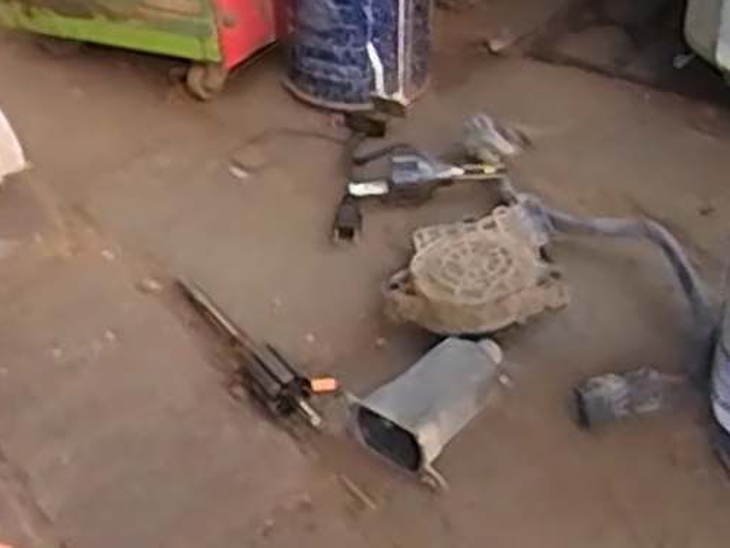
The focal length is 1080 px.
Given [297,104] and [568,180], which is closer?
[568,180]

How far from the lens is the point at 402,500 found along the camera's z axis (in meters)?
0.498

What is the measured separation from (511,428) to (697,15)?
0.338 meters

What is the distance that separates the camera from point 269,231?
2.189 ft

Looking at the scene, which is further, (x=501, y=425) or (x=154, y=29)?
(x=154, y=29)

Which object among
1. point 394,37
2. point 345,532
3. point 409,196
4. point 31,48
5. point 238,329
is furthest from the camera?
point 31,48

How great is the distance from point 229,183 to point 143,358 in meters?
0.167

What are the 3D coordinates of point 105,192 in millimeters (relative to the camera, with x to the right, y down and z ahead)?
(-162, -51, 701)

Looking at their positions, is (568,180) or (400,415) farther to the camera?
(568,180)

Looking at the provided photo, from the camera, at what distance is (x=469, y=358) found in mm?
527

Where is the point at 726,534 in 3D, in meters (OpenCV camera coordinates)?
(0.160, 0.115, 0.466)

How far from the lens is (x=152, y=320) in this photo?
60.7 cm

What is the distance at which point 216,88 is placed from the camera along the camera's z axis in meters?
0.776

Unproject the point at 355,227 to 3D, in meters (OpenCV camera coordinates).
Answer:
(-0.005, -0.028, 0.643)

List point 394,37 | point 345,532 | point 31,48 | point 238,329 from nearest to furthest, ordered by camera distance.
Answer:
1. point 345,532
2. point 238,329
3. point 394,37
4. point 31,48

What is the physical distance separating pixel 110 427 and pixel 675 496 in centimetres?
27.4

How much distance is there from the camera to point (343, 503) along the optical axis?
0.502 metres

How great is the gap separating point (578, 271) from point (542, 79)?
0.227 meters

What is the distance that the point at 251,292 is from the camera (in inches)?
24.24

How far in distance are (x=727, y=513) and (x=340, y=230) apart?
0.279 m

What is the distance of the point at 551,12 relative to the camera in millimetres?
915

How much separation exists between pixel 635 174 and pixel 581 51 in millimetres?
187

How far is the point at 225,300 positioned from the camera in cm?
60.5
